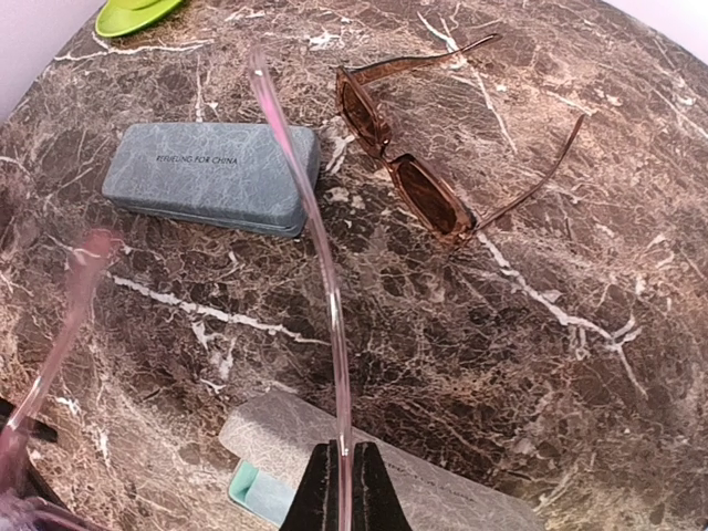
distance camera to the surface at <288, 470> = 13.1 cm
distance camera to the surface at <230, 195> = 22.3 cm
distance camera to the surface at <625, 328> = 20.4 cm
distance camera to the surface at <437, 302> = 22.6 cm
distance camera to the surface at <290, 249> = 24.6 cm
distance camera to the surface at <259, 363> = 22.8 cm
the surface at <482, 44> distance to camera = 27.8 cm
